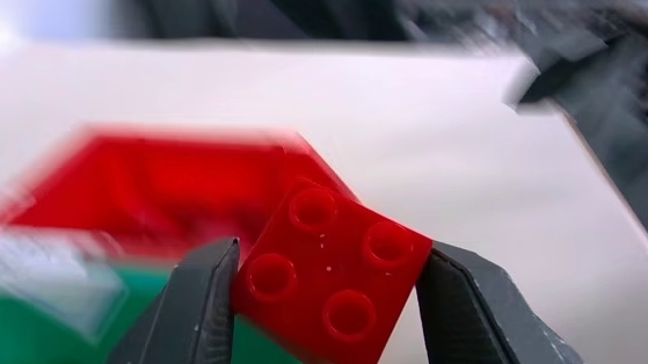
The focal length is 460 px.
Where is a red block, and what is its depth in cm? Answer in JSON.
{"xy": [328, 276], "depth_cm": 9.0}
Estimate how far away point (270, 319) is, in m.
0.088
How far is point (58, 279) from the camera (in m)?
0.186
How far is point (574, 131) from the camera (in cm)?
45.4
